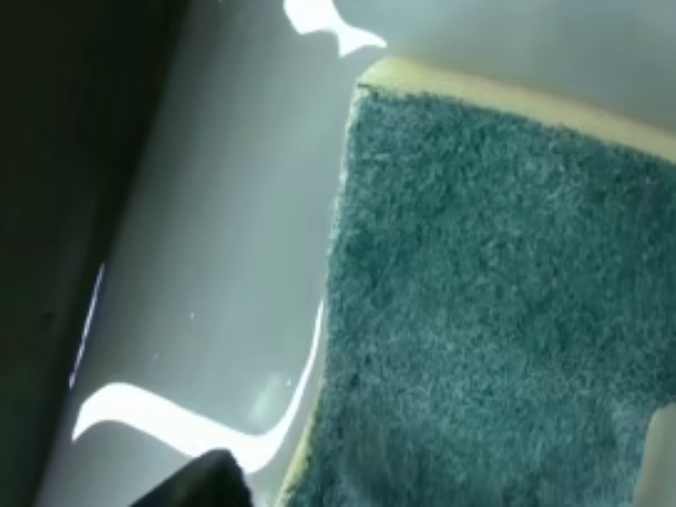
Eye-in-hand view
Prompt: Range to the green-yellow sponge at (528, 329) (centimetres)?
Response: Looks like 9.8 cm.

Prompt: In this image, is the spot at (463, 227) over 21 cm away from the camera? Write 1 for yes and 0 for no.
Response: 0

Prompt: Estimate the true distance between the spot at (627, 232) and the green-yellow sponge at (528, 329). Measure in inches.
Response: It comes to 0.7 in.

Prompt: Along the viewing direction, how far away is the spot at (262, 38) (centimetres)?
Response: Its depth is about 12.6 cm.

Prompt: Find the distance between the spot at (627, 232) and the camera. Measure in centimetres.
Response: About 9.1 cm from the camera.

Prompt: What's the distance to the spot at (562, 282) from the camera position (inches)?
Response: About 3.7 in.

